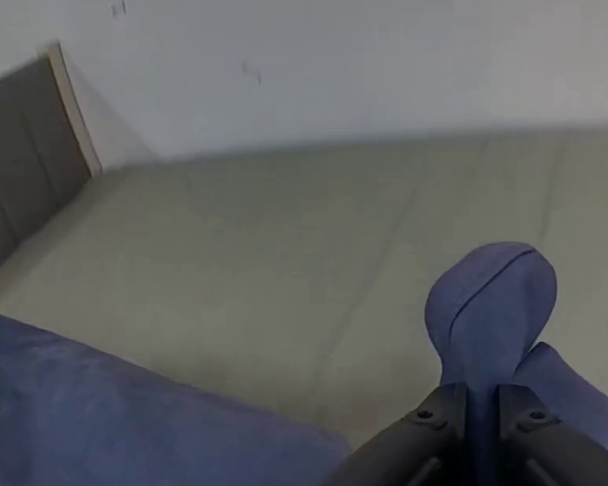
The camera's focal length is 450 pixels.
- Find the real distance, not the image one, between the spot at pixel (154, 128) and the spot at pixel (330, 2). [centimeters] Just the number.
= 57.3
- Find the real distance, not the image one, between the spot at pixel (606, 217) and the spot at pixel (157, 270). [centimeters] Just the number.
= 65.0
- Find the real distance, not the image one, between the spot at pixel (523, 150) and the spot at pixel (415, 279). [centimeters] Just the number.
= 37.1
